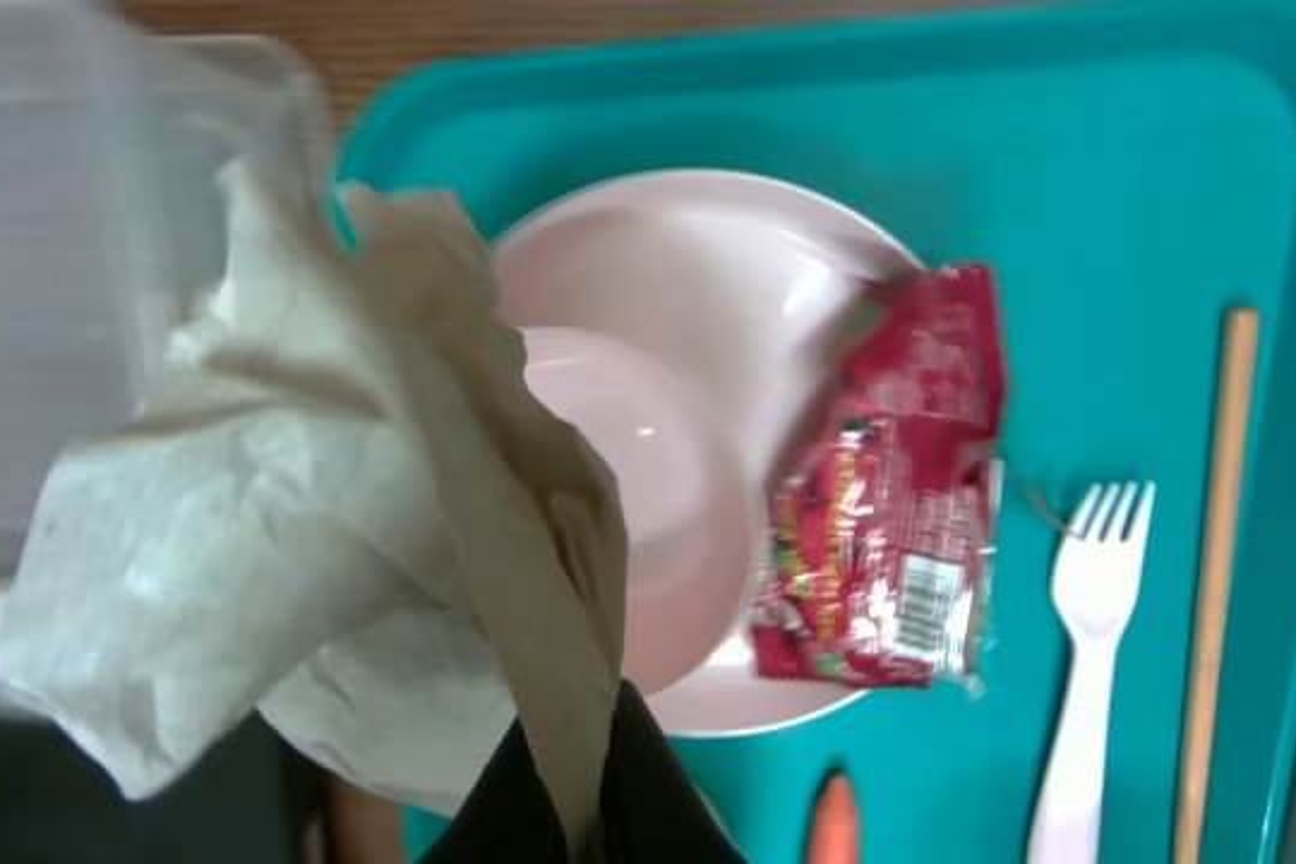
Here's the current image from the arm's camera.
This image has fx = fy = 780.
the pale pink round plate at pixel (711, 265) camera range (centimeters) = 24.0
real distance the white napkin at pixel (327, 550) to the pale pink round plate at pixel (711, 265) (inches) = 6.6
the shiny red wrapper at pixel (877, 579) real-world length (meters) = 0.126
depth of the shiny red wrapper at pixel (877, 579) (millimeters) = 236
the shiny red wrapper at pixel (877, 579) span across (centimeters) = 5.6
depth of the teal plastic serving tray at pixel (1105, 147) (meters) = 0.225
